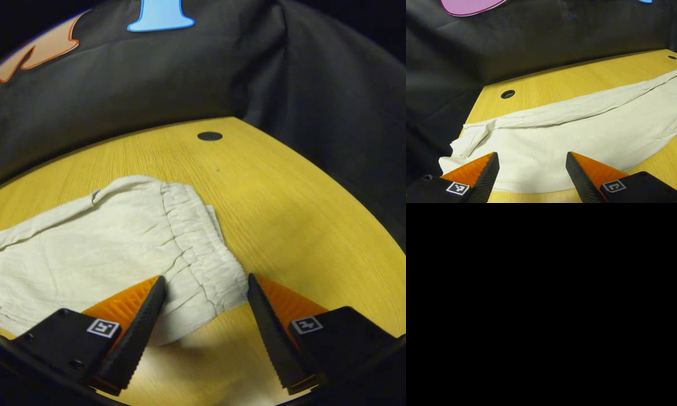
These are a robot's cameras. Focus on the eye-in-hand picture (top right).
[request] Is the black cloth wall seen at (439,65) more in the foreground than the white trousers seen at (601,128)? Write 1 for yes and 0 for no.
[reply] 0
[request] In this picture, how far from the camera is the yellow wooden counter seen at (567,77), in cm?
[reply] Roughly 46.9 cm
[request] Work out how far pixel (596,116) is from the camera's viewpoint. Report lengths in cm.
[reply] Roughly 26.3 cm
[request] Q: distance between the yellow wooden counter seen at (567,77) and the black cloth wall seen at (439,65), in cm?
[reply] Roughly 48.0 cm
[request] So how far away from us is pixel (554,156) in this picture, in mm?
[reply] Roughly 203 mm
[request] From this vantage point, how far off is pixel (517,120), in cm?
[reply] Roughly 30.9 cm
